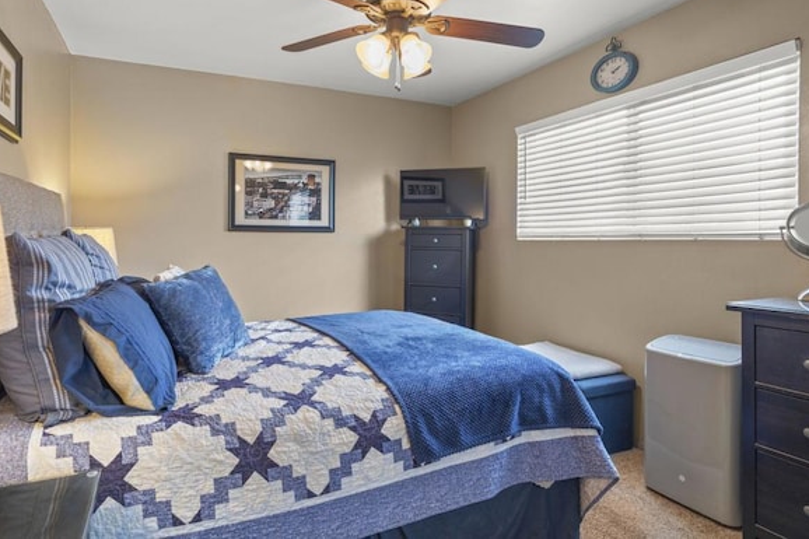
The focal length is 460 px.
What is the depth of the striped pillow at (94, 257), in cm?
192.6
